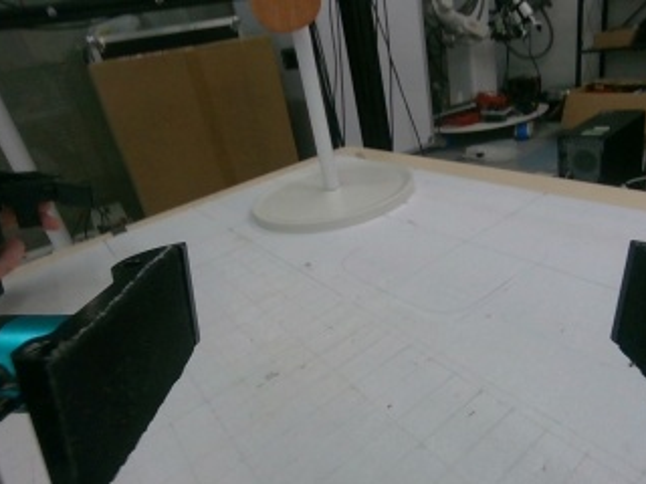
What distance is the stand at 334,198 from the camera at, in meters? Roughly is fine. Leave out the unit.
0.52
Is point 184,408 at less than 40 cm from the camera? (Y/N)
Y.
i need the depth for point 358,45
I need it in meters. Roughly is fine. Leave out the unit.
1.44
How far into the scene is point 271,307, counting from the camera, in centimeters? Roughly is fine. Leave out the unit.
35
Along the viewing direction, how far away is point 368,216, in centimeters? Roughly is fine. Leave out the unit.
47
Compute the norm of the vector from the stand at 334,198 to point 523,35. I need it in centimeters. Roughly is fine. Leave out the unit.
282
